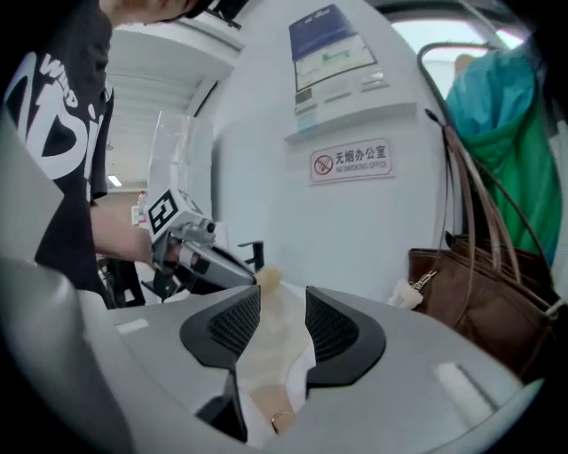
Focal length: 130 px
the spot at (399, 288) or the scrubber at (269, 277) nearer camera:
The scrubber at (269, 277).
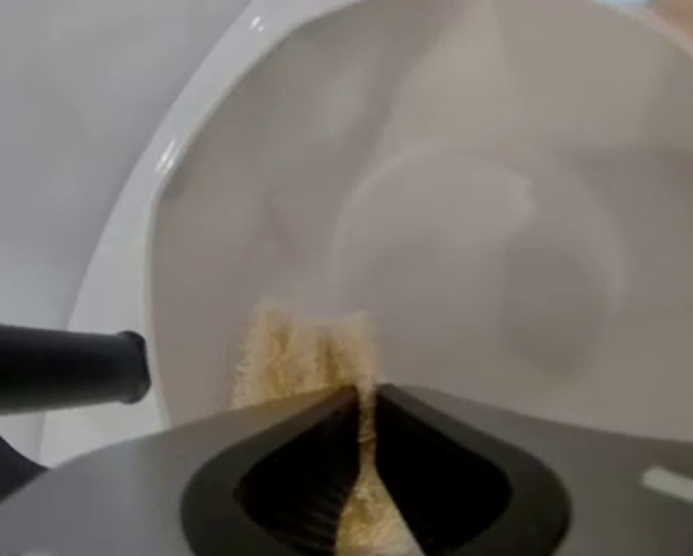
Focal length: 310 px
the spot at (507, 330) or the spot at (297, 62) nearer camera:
The spot at (297, 62).
